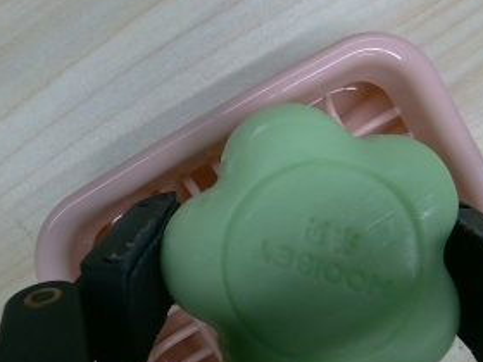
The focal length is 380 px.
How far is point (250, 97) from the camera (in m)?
0.101
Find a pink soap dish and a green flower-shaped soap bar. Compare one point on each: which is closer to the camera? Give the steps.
Pink soap dish: at (368, 80), depth ≈ 11.2 cm
Green flower-shaped soap bar: at (302, 259), depth ≈ 7.1 cm
Compare the depths: 7.1 < 11.2
Closer: green flower-shaped soap bar
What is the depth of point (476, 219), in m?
0.082
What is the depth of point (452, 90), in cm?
13.8
